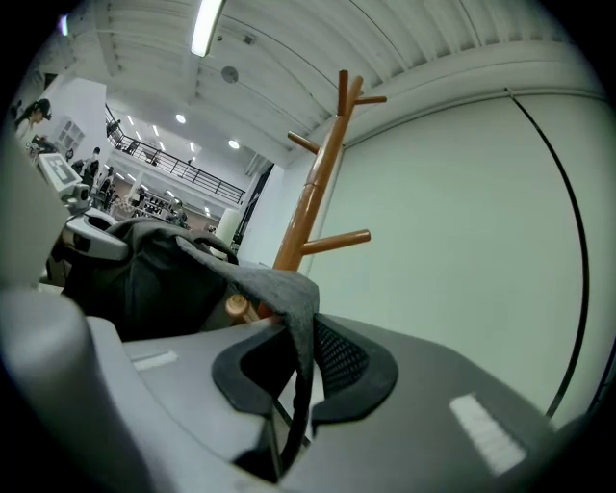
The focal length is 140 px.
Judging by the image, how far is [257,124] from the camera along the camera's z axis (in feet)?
5.856

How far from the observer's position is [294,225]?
184mm

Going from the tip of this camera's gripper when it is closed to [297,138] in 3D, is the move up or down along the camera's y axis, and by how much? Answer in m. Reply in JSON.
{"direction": "up", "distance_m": 0.252}

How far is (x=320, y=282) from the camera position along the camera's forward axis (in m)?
1.125

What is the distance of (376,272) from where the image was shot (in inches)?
31.37

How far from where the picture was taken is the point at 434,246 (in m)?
0.589

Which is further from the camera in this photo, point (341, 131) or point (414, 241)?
point (414, 241)

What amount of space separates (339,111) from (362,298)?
872 mm

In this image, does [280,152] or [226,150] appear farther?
[226,150]

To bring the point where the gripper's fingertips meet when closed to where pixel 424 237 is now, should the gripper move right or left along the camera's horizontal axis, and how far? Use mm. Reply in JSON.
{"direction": "right", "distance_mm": 610}

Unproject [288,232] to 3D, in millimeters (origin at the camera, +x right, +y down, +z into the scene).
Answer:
(-27, -14, 185)

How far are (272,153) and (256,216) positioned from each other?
120.5 centimetres

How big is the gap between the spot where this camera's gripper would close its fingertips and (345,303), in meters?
0.885

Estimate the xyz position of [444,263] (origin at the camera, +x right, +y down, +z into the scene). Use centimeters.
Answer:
(63.0, 9.5, 53.1)

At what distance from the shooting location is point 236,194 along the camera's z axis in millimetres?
6274

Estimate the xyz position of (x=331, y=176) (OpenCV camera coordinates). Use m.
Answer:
(0.228, -0.679, 1.400)

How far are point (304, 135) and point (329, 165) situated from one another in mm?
2186

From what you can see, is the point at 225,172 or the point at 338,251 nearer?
the point at 338,251

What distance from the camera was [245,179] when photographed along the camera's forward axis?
6.299 meters

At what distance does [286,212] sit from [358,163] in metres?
0.929

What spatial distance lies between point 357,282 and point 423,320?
1.406 ft

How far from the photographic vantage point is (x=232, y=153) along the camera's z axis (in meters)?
5.421

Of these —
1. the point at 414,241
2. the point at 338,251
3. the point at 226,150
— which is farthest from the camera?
the point at 226,150

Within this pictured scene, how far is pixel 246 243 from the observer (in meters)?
2.657

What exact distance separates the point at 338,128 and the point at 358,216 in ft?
2.895

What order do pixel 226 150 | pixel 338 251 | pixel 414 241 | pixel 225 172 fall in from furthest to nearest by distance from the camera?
pixel 225 172, pixel 226 150, pixel 338 251, pixel 414 241

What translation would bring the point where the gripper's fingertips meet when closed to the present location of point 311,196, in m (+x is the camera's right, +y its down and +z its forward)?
(0.010, -0.116, 0.085)
